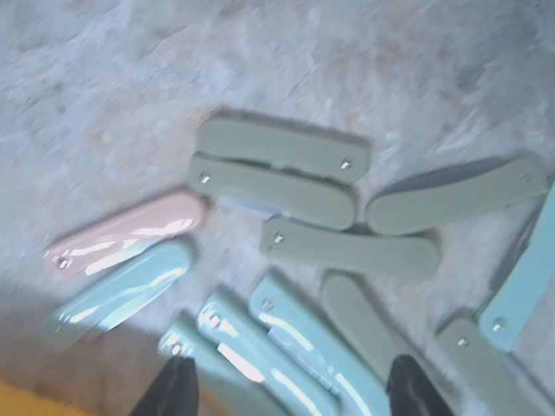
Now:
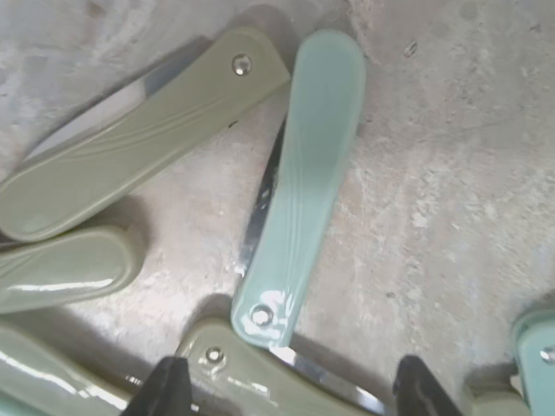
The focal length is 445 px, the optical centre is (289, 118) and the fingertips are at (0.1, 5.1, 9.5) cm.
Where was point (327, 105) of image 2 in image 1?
out of view
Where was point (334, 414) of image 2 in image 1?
[526, 412]
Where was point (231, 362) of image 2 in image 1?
[471, 350]
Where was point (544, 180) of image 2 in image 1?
out of view
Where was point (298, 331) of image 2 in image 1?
[512, 348]
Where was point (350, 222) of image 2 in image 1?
out of view
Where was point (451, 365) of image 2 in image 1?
out of view
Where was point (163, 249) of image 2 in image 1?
[443, 267]
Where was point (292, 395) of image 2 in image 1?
[503, 387]
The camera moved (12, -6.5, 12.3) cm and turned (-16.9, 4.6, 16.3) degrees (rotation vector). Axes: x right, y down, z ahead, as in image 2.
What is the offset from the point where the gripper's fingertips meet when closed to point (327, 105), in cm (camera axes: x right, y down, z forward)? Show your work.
Match in image 1: out of view, so can't triangulate
Estimated depth ≈ 13.9 cm
Right of the camera = (x - centre x) · depth / focal length = (327 - 289) · 13.9 / 445 = 1.2 cm
Down from the camera = (y - centre y) · depth / focal length = (105 - 118) · 13.9 / 445 = -0.4 cm
Offset = (right, down, depth) - fingertips = (1.2, -0.4, 13.9) - (0.1, 5.1, 9.5) = (1.1, -5.5, 4.4) cm
Between the fingers? no
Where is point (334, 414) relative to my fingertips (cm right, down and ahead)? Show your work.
Match in image 1: (526, 412)
Lens distortion: small
Without the rotation = (526, 412) rotated by (16.9, -4.6, -16.3) degrees = (504, 185)
Shift in y = 185 - 414 = -229 px
Pixels from centre = 185 - 118 = 67 px
Depth = (focal length · move down - pixels from centre · move ahead) / shift = (445 · (-6.5) - 67 · 12.3) / (-229) = (-2892.5 - 824.1) / (-229) = -3716.6 / (-229) = 16.2 cm
Right of the camera ≈ 1.7 cm
Down from the camera ≈ 10.0 cm
Offset = (right, down, depth) - fingertips = (1.7, 10.0, 16.2) - (0.1, 5.1, 9.5) = (1.6, 4.9, 6.7) cm
Between the fingers? no
